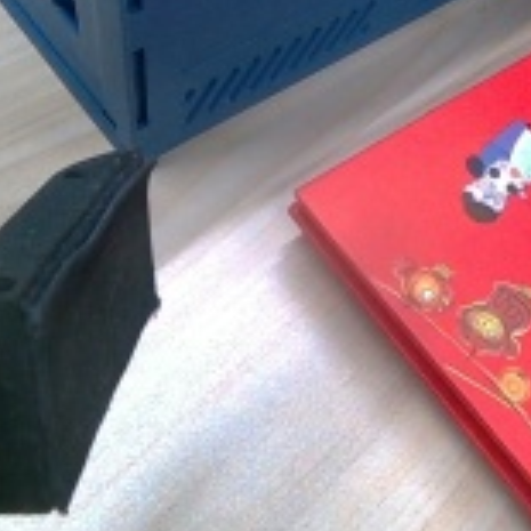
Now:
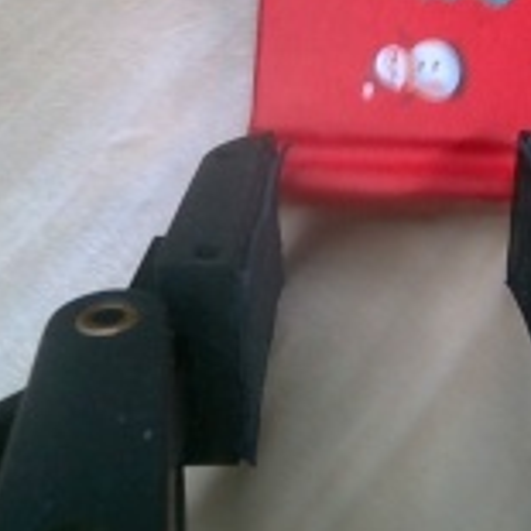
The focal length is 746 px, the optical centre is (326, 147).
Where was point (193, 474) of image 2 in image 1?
on the gripper
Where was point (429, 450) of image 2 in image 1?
out of view
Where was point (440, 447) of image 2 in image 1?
out of view
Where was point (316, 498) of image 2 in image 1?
out of view
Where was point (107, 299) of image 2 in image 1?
on the gripper
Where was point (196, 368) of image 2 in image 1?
on the gripper
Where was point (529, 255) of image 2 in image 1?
on the gripper
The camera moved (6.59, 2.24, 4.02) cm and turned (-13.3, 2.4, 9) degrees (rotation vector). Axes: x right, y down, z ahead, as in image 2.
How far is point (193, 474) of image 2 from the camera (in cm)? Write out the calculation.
Match in image 1: it moves with the camera, so can't triangulate
Depth by eye ≈ 10.7 cm
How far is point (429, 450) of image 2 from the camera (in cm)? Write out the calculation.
Match in image 1: out of view, so can't triangulate
Depth by eye ≈ 11.3 cm
